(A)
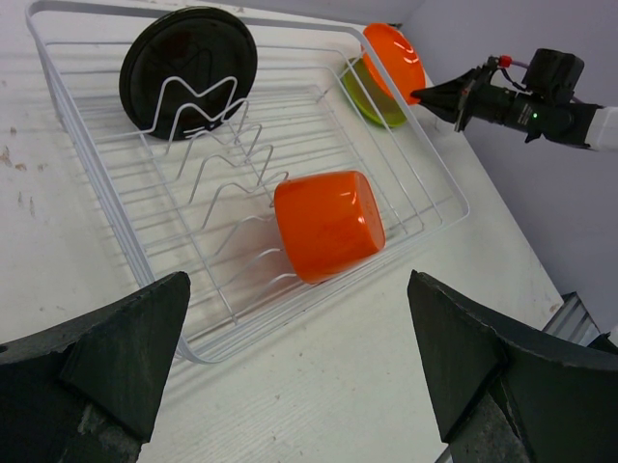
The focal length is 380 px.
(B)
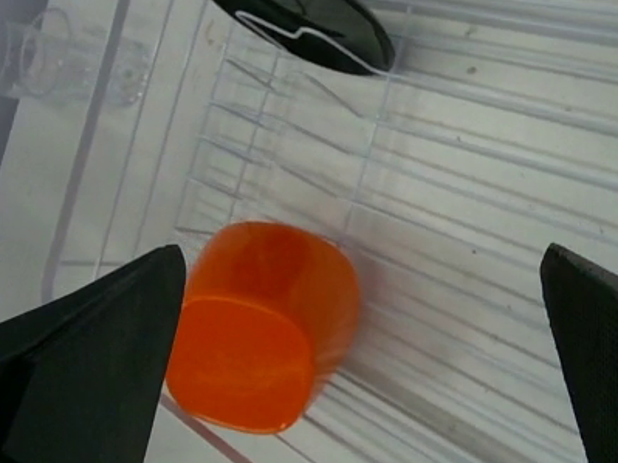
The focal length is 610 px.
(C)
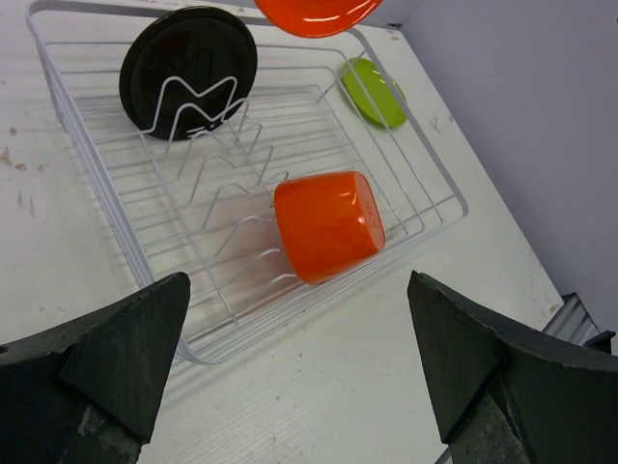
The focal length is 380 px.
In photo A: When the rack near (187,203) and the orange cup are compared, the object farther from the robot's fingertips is the rack.
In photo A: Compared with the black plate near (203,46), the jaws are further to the right in the image.
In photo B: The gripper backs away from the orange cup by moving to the right.
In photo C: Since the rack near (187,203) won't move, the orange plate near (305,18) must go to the left in the image to meet it.
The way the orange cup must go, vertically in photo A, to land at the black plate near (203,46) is up.
